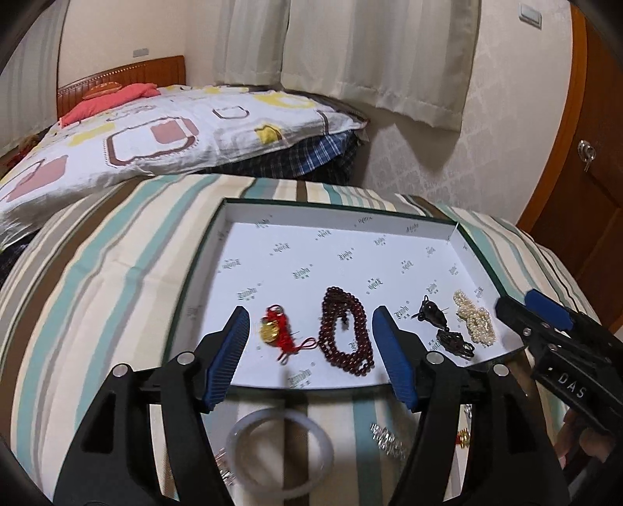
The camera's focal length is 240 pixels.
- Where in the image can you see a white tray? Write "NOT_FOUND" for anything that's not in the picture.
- [351, 249]
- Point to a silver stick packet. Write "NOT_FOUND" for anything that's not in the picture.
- NOT_FOUND
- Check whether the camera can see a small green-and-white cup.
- No.
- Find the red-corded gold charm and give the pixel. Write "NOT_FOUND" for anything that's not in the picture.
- [275, 331]
